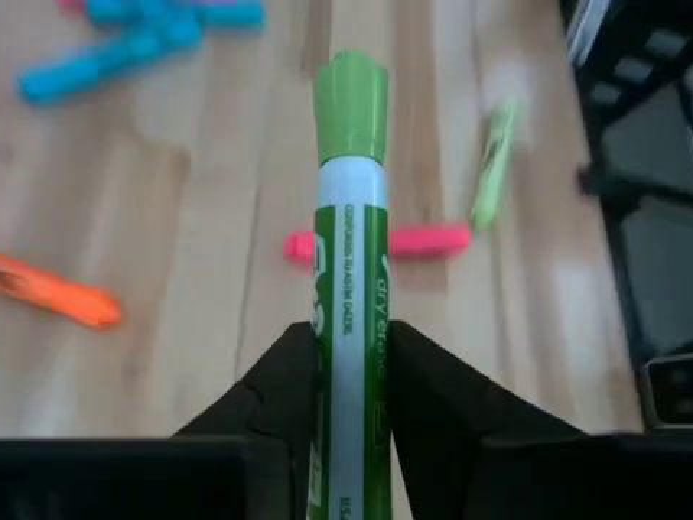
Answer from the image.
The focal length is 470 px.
The camera is separated from point (416, 490) by 8.0 cm.
The depth of point (609, 96) is 46.3 cm.
From the lens, point (244, 41) is about 33.6 cm away.
Measured in 3D, the distance from point (552, 343) to point (244, 41) is 30.3 cm.
The camera is separated from point (165, 78) by 30.2 cm.
From the lens, point (552, 343) is about 32.6 cm away.
From where the picture was taken, point (199, 48) is about 32.1 cm away.
